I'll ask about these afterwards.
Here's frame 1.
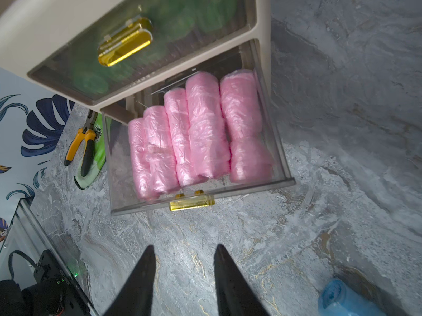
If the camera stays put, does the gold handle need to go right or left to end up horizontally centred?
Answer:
right
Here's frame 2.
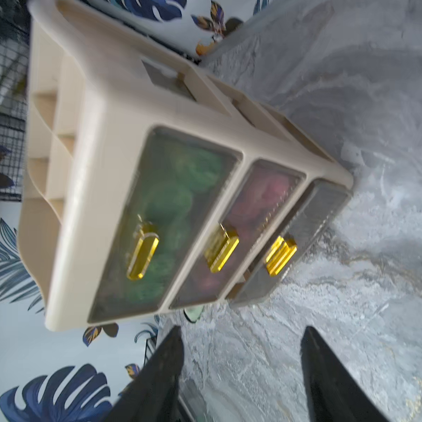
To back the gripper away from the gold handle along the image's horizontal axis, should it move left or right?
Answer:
left
